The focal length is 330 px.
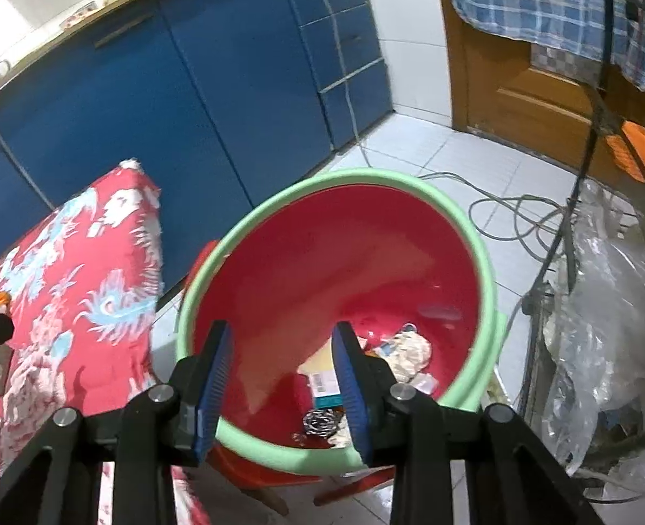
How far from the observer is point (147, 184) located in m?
0.399

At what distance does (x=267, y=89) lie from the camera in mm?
854

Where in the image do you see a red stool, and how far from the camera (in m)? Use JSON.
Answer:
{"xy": [264, 474], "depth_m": 0.224}

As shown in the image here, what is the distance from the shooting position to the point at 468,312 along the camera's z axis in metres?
0.249

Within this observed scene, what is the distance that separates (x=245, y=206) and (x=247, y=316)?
725 millimetres

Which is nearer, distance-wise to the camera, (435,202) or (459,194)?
(435,202)

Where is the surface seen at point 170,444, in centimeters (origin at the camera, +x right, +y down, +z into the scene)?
(-3.3, 4.2, 6.1)

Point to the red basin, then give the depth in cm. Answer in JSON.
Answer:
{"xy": [340, 265], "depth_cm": 38.0}

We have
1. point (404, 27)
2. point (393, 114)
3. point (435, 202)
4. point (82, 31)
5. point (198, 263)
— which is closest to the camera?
point (435, 202)

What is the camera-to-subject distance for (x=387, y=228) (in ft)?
1.051

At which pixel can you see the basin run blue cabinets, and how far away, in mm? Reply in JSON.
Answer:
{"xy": [124, 114], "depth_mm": 604}

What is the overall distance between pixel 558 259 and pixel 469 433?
659 millimetres

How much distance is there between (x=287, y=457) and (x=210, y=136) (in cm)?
82.6

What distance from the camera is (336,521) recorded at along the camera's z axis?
511 mm

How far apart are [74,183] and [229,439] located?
71.6cm

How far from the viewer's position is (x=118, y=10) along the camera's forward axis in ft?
1.505

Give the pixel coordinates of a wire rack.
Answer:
[638,211]

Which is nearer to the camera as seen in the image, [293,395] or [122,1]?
[293,395]

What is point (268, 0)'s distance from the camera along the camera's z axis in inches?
27.55

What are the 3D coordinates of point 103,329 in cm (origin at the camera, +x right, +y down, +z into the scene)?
(-17.1, 5.5, 21.7)

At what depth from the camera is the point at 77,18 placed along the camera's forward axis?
1.759 feet
